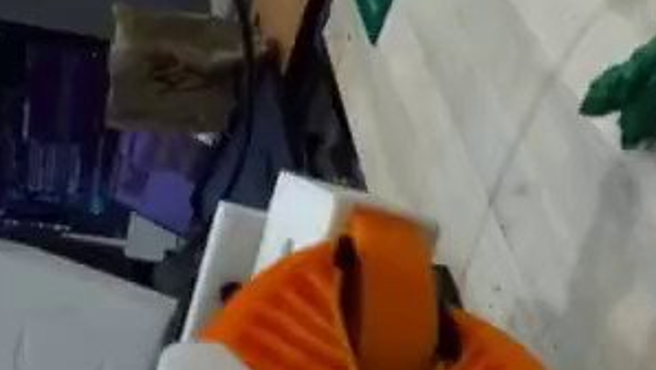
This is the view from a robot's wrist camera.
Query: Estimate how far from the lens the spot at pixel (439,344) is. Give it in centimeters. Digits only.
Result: 17.2
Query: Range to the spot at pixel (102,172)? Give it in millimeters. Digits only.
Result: 2153
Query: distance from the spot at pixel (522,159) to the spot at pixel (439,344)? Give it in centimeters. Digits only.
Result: 29.7
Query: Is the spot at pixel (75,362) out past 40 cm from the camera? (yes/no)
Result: No.
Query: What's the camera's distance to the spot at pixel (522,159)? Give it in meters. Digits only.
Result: 0.452
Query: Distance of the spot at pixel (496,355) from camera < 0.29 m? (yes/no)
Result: Yes.
